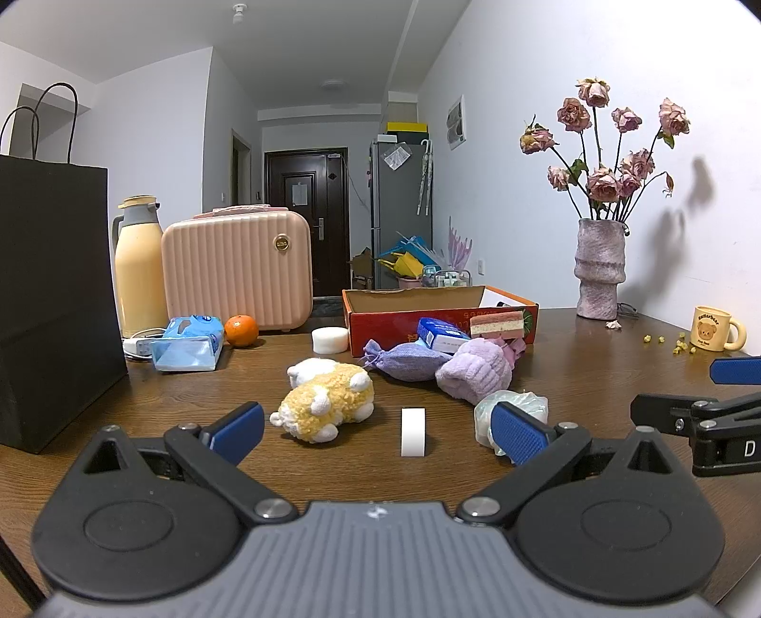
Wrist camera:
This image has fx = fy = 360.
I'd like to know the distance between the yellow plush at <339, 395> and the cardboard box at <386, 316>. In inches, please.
~8.9 inches

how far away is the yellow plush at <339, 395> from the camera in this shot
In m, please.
~0.333 metres

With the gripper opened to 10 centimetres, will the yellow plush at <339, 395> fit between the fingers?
yes

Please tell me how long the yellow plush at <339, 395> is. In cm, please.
~9.6 centimetres

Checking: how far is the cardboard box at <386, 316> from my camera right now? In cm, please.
~54.1 centimetres

